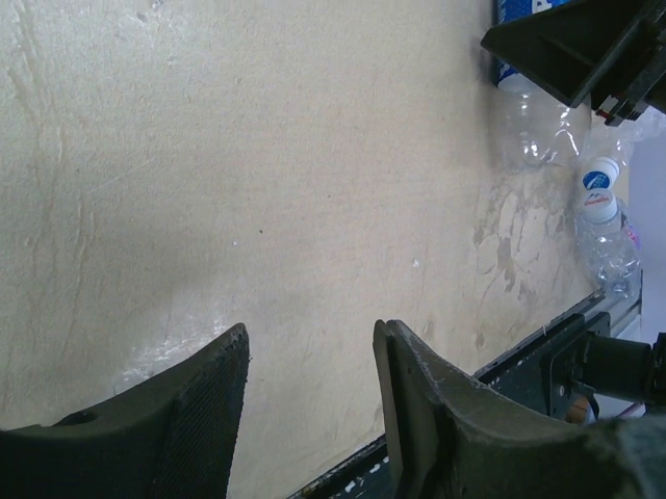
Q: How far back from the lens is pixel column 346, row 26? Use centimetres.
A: 22.5
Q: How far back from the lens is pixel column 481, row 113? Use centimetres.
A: 32.5
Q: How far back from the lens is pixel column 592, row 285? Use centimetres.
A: 53.1
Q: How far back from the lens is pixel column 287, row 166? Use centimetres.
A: 20.4
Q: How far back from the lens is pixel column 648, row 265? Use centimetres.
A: 67.4
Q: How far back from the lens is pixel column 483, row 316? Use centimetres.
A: 34.4
